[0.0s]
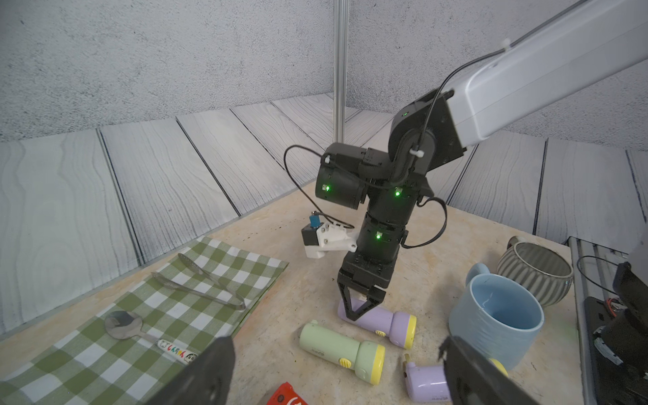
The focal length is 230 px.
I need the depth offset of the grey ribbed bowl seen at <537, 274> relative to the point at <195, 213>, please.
-150 mm.
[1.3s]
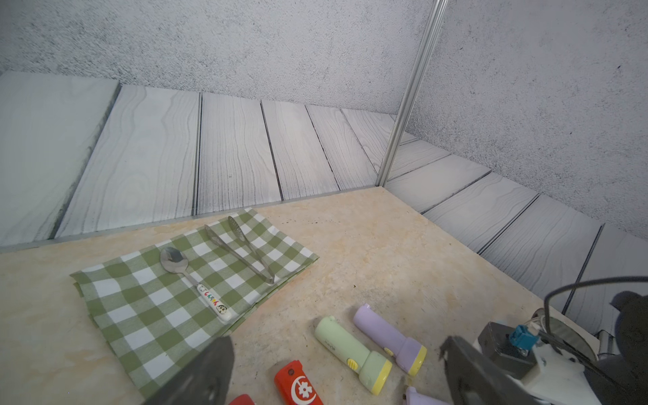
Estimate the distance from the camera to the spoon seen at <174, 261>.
385 mm.
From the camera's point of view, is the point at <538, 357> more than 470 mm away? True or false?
False.
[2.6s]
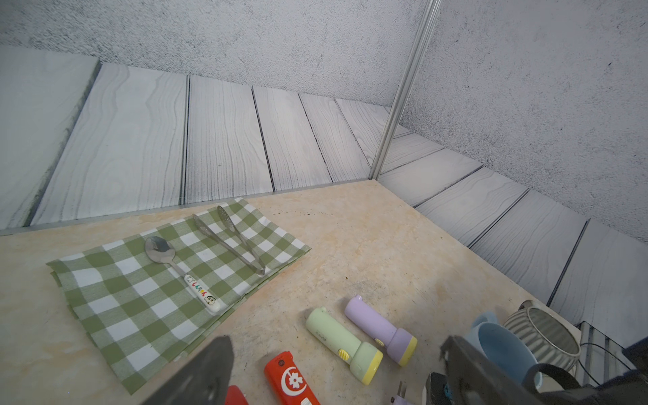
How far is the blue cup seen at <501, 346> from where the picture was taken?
357 mm.
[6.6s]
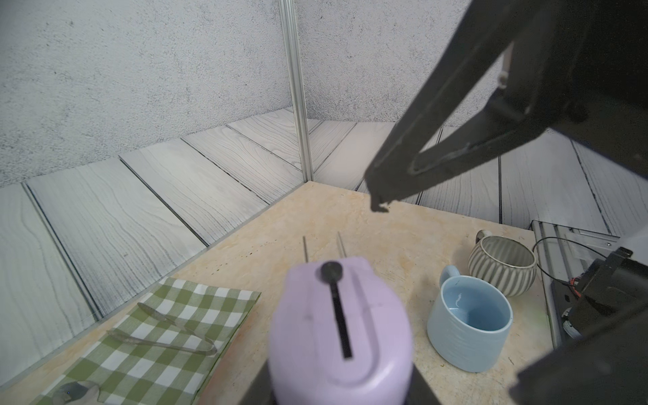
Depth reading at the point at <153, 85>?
444 mm.
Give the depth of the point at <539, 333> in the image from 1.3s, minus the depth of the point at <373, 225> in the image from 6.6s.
-387 mm.
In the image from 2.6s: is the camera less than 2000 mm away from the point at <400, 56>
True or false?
True.
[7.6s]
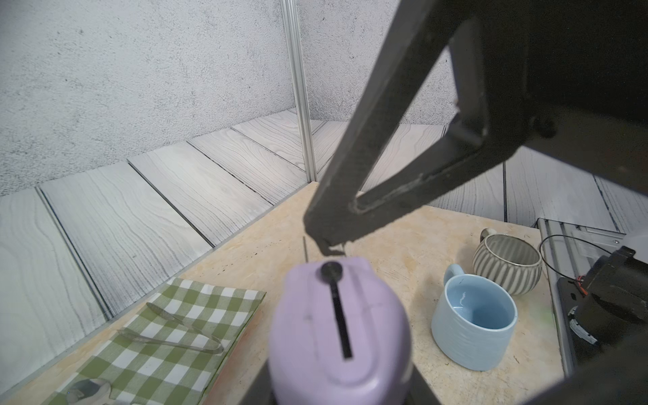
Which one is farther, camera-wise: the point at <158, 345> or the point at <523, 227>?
The point at <523, 227>.
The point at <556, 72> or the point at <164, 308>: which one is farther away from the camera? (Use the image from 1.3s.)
The point at <556, 72>.
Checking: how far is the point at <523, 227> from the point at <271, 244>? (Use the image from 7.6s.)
632 mm.
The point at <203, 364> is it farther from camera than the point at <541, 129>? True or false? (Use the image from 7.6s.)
True.
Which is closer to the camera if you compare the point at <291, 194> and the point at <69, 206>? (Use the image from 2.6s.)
The point at <69, 206>.
